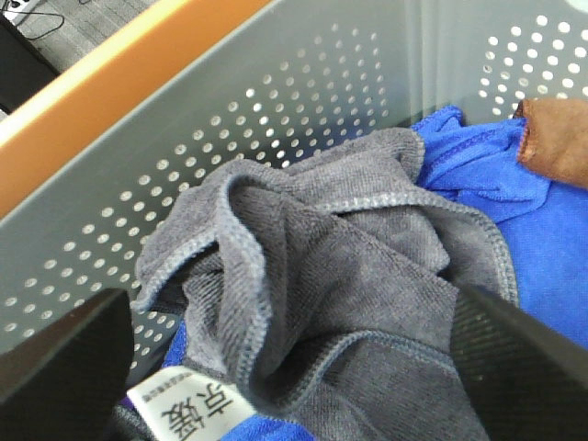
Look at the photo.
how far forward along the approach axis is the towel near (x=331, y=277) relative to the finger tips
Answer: About 39 mm
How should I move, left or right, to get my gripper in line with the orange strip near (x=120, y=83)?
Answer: Left
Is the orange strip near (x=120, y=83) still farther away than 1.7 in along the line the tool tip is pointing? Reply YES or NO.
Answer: YES
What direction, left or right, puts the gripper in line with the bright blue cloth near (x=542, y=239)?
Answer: Right
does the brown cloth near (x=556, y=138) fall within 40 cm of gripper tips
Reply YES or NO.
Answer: YES
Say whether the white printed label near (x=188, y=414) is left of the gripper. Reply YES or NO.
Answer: YES
